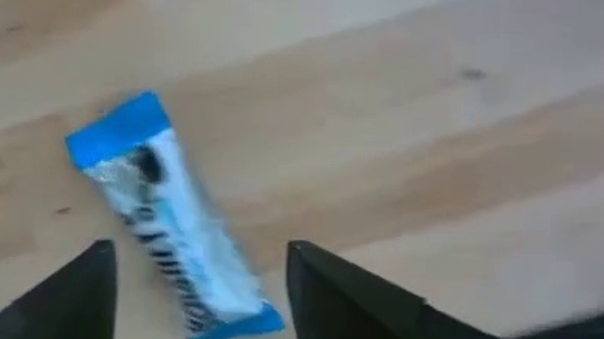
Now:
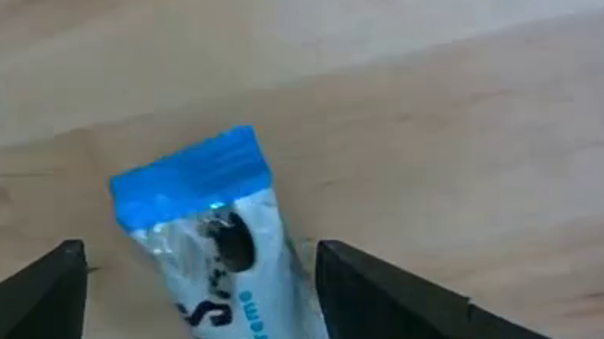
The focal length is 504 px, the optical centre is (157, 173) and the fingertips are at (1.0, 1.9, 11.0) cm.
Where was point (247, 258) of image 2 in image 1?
[161, 175]
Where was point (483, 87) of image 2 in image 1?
[312, 71]
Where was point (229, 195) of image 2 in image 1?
[144, 137]
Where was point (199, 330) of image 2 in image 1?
[134, 228]
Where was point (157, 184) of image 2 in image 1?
[97, 136]
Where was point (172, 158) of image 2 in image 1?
[106, 118]
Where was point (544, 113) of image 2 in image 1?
[351, 86]
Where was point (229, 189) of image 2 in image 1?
[144, 133]
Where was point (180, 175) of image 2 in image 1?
[111, 128]
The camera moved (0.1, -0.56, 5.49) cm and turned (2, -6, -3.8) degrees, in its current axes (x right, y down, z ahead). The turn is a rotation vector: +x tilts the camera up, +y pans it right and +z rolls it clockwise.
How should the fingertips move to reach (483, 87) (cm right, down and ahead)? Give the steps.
Same point in image 1: (312, 71)
Lens distortion: small
Without the rotation = (312, 71) rotated by (-2, 6, 3.8) degrees = (377, 98)
Shift in x = 377 - 483 = -106 px
Pixels from centre = 377 - 157 = 220 px
Depth = (focal length * move right - pixels from centre * move ahead) / shift = (504 * 0.1 - 220 * 5.49) / (-106) = (50.4 - 1207.8) / (-106) = -1157.4 / (-106) = 10.9 cm
Right of the camera: about 7.2 cm
Down from the camera: about -1.9 cm
Offset = (right, down, depth) - fingertips = (7.2, -1.9, 10.9) - (1.0, 1.9, 11.0) = (6.2, -3.8, -0.1) cm
Between the fingers? no
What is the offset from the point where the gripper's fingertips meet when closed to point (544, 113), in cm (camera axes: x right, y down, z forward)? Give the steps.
Same point in image 1: (351, 86)
Lens distortion: small
Without the rotation = (351, 86) rotated by (-2, 6, 3.8) degrees = (418, 116)
Shift in x = 418 - 544 = -126 px
Pixels from centre = 418 - 157 = 261 px
Depth = (focal length * move right - pixels from centre * move ahead) / shift = (504 * 0.1 - 261 * 5.49) / (-126) = (50.4 - 1432.89) / (-126) = -1382.49 / (-126) = 11.0 cm
Right of the camera: about 8.6 cm
Down from the camera: about -1.3 cm
Offset = (right, down, depth) - fingertips = (8.6, -1.3, 11.0) - (1.0, 1.9, 11.0) = (7.6, -3.2, 0.0) cm
Between the fingers? no
